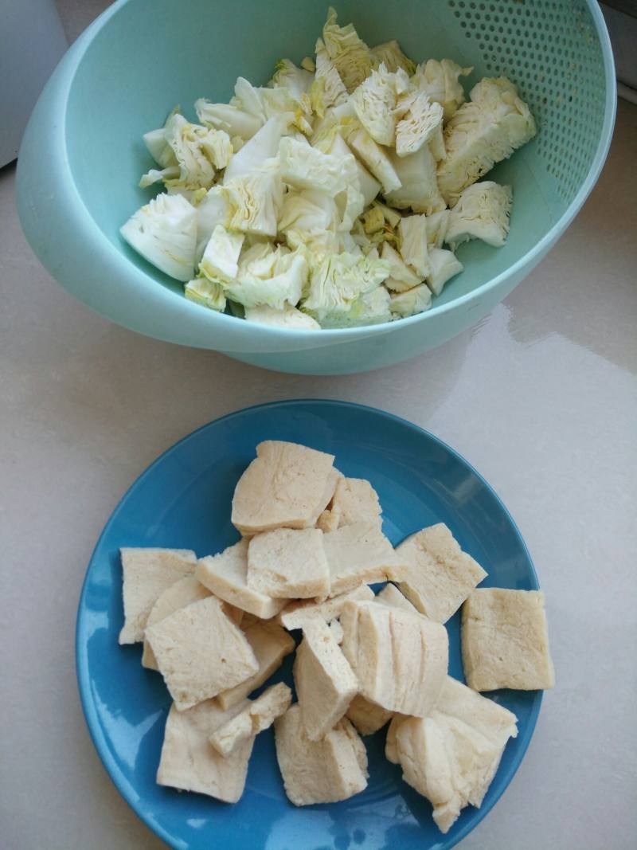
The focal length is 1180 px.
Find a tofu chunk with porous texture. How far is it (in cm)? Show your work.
Position in the image: (455, 750)
Edges: (434, 819), (478, 695)
Apparent size = sqrt((478 - 434)**2 + (819 - 695)**2) = 132 px
Real size ~ 5.8 cm
Depth = focal length * real size / apparent size = 1180 * 5.8 / 132 = 51.8 cm
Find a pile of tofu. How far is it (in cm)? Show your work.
Position in the image: (334, 648)
Edges: (123, 586), (551, 685)
Apparent size = sqrt((551 - 123)**2 + (685 - 586)**2) = 439 px
Real size ~ 19.6 cm
Depth = focal length * real size / apparent size = 1180 * 19.6 / 439 = 52.7 cm
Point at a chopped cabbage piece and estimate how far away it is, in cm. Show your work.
Position in the image: (482, 135)
Edges: (443, 195), (514, 87)
Apparent size = sqrt((514 - 443)**2 + (195 - 87)**2) = 129 px
Real size ~ 6.3 cm
Depth = focal length * real size / apparent size = 1180 * 6.3 / 129 = 57.6 cm
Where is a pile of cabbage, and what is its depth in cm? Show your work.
Position in the image: (331, 186)
Edges: (130, 243), (532, 127)
Apparent size = sqrt((532 - 130)**2 + (243 - 127)**2) = 418 px
Real size ~ 19.8 cm
Depth = focal length * real size / apparent size = 1180 * 19.8 / 418 = 55.9 cm
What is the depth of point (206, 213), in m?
0.55
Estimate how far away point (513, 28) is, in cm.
56.5
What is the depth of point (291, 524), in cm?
53.9
